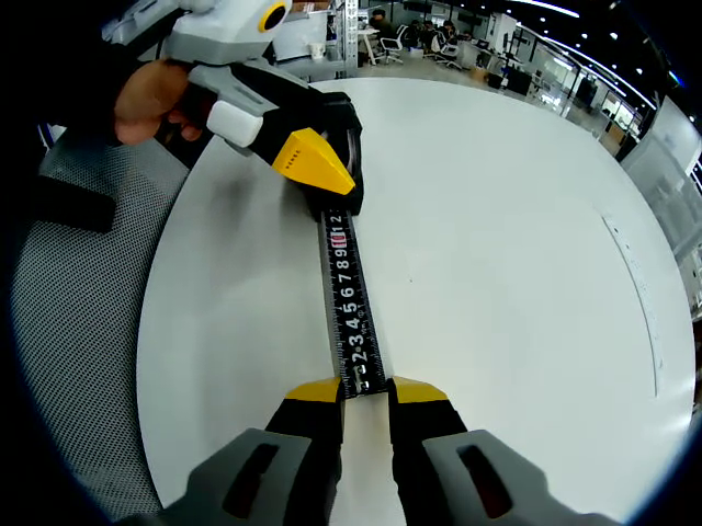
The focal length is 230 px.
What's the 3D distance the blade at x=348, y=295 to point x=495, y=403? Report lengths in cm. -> 11.9cm
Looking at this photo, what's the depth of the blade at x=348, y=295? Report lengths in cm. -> 13.4cm
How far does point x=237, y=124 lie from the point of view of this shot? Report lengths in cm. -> 10.1cm
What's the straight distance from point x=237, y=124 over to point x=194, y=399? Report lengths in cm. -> 18.0cm
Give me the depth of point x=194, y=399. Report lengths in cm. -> 11.2cm
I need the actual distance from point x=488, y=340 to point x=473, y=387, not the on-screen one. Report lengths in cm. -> 3.3cm
